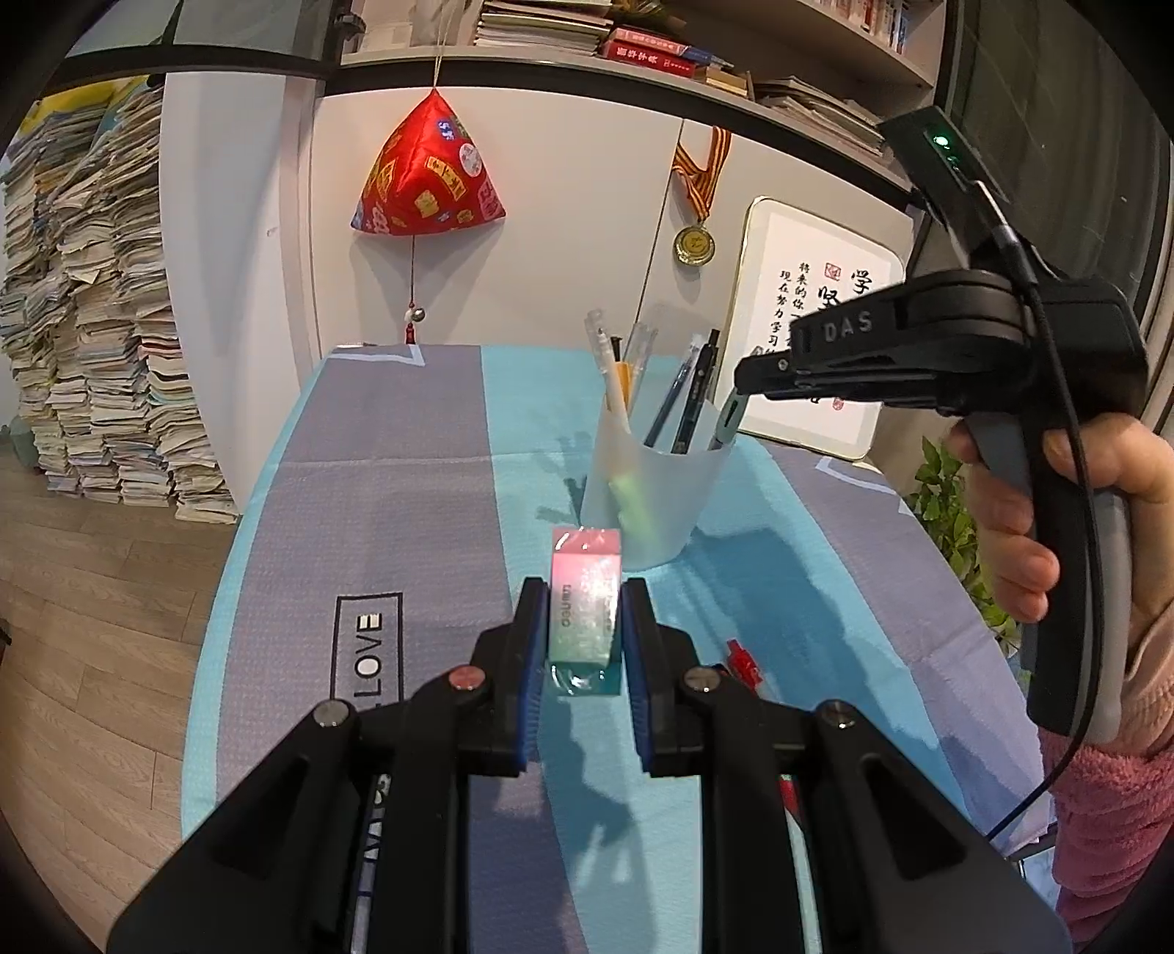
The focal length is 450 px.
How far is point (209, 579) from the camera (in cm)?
68.1
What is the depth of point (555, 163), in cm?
50.5
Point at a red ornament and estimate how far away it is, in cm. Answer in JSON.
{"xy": [430, 183], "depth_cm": 38.3}
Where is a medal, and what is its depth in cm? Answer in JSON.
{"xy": [695, 246], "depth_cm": 61.1}
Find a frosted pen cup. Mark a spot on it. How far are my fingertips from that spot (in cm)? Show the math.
Where the fingertips would meet: at (589, 596), depth ≈ 13.1 cm
Frosted pen cup: at (642, 492), depth ≈ 23.4 cm
Forward = object depth − fingertip depth = 23.4 − 13.1 = 10.3 cm
Right of the fingertips ≈ 2.8 cm
Down from the fingertips ≈ -2.8 cm
Straight-line distance = √(forward² + right² + down²) = √(10.3² + 2.8² + (-2.8)²) = 11.0 cm
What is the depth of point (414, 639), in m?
0.213
